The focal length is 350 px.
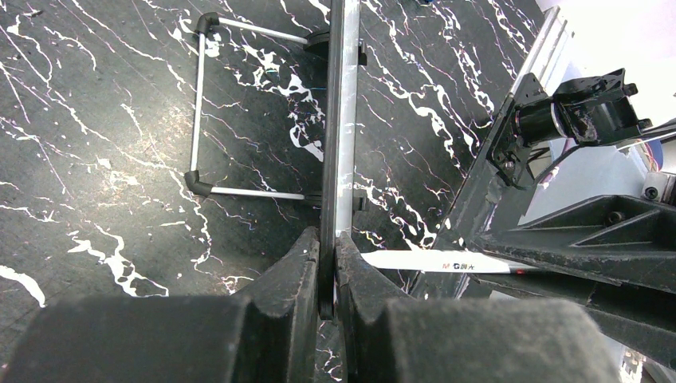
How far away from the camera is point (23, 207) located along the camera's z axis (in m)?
0.23

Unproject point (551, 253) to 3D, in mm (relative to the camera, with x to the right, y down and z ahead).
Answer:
(92, 24, 143)

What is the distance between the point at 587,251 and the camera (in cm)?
14.0

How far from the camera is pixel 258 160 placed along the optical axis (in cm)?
31.5

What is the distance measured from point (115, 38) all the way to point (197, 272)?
195mm

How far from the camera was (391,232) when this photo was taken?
383 mm

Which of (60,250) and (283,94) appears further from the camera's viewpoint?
(283,94)

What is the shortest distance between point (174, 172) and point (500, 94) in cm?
47.3

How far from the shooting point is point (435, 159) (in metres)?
0.43

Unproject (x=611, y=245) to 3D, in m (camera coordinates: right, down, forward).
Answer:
(0.122, 0.022, 0.149)

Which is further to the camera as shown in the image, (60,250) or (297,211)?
(297,211)

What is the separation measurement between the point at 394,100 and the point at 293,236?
20.4 centimetres

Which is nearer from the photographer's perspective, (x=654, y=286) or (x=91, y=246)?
(x=654, y=286)

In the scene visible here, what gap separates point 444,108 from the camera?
45.1 centimetres

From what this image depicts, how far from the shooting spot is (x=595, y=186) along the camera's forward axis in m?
0.65

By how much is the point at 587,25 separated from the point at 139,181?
2.609ft

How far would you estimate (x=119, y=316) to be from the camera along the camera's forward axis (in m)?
0.03
